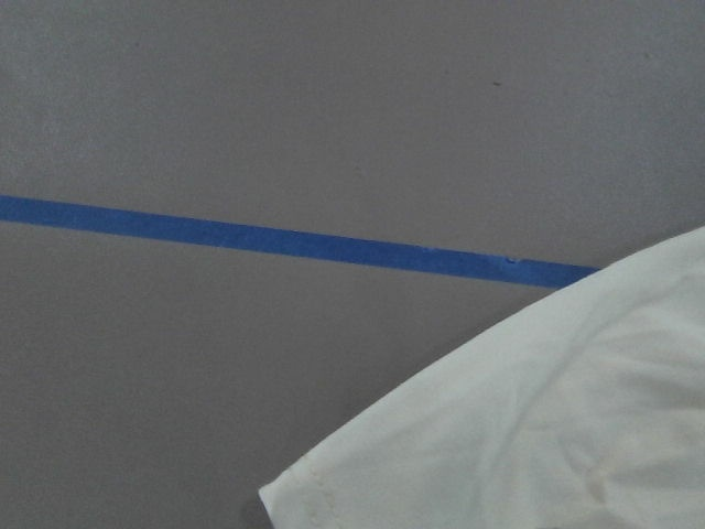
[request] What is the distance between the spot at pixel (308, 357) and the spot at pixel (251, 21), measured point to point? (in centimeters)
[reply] Best guess: 14.4 cm.
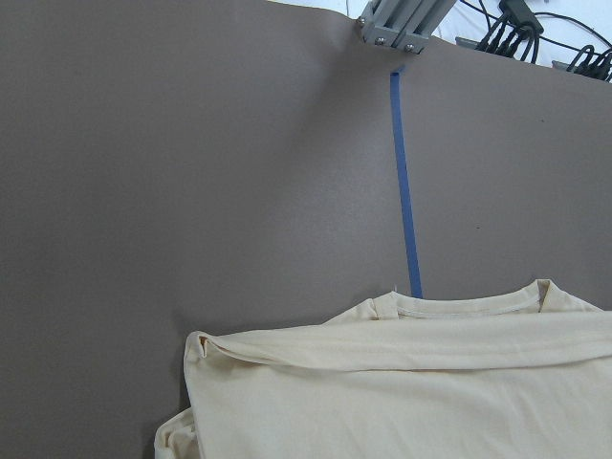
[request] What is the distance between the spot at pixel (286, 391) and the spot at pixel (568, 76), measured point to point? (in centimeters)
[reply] Best guess: 49.7 cm.
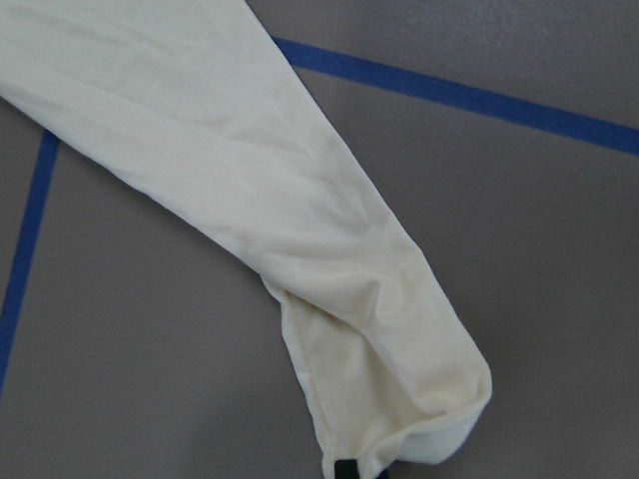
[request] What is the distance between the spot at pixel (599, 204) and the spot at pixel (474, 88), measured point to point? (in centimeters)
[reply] Best guess: 7.0 cm.
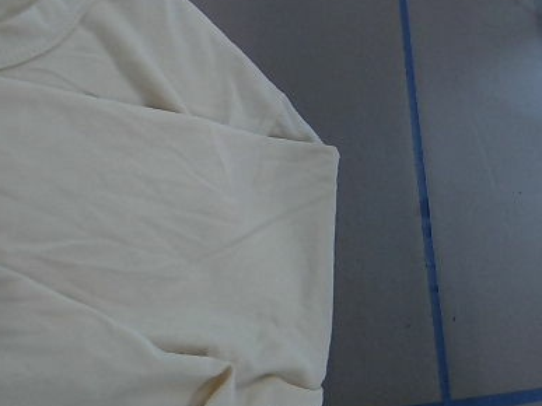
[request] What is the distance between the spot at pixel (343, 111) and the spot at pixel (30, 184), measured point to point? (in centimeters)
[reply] Best guess: 21.9 cm.
